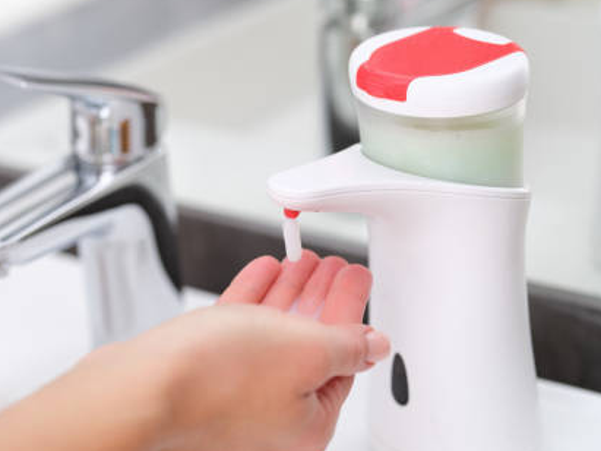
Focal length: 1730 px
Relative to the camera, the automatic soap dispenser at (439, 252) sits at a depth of 737 mm.
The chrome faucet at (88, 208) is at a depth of 843 mm.
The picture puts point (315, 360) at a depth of 685 mm.
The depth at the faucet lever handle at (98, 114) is 841 mm.
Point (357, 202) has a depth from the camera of 722 mm.
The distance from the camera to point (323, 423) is 712 mm.
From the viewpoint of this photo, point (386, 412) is 804 mm away.
